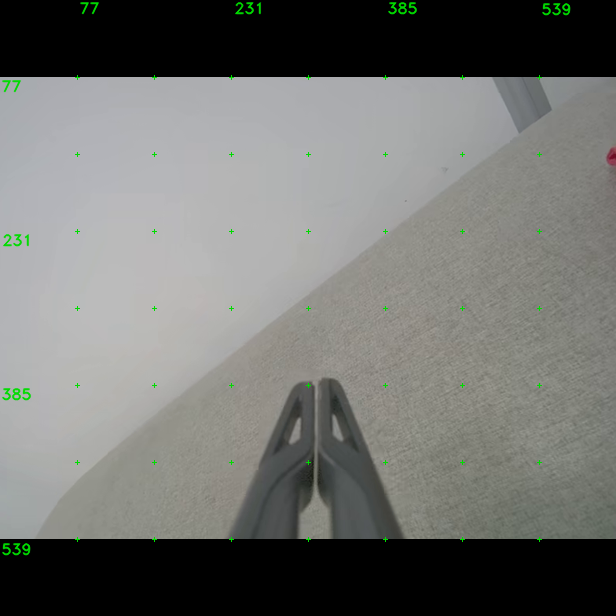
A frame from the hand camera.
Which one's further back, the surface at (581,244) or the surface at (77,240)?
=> surface at (77,240)
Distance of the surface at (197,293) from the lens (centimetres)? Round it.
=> 53
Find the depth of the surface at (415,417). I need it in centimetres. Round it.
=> 22
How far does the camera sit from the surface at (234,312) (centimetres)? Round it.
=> 55
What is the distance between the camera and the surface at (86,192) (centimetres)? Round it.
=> 46
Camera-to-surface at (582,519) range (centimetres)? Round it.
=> 14
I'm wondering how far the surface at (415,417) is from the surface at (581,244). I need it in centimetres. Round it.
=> 14
